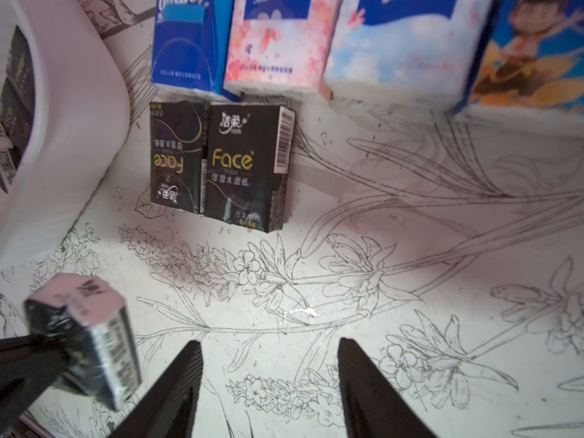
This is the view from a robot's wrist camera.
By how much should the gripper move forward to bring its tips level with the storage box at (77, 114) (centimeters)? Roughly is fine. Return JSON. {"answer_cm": 10}
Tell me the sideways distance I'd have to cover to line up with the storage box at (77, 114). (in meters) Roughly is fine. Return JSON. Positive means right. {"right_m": -0.12}
